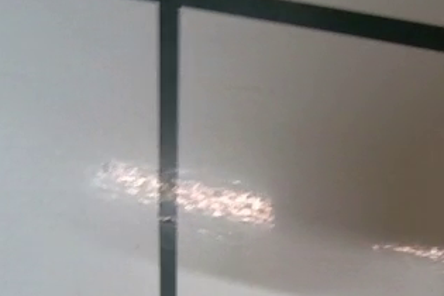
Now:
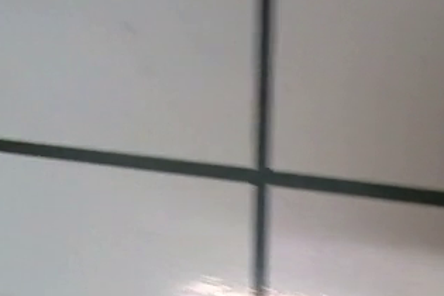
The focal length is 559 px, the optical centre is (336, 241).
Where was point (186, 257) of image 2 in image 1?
[65, 110]
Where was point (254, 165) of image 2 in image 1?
out of view
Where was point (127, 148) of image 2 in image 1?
out of view
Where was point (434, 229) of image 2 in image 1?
[407, 80]
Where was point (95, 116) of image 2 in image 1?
out of view
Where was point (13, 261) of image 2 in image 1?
out of view
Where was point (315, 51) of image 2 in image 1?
out of view
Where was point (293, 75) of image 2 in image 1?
out of view
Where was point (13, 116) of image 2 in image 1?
out of view
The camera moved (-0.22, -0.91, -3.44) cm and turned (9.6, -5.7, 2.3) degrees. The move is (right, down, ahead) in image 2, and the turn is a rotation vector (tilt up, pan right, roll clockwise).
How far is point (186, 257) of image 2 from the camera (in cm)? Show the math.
Same point in image 1: (65, 110)
Lens distortion: small
With the camera's turn undone = (65, 110) rotated by (-9.6, 5.7, -2.3) degrees = (133, 218)
Parallax in x = 133 − 186 = -53 px
Pixels from centre = 133 − 336 = -203 px
Depth = (focal length × move right − pixels from centre × move ahead) ÷ parallax = (559 × (-0.22) − (-203) × (-3.44)) ÷ (-53) = (-122.98 − 698.32) ÷ (-53) = -821.3 ÷ (-53) = 15.5 cm
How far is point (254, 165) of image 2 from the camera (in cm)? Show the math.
Same point in image 1: out of view, so can't triangulate
Depth ≈ 13.8 cm
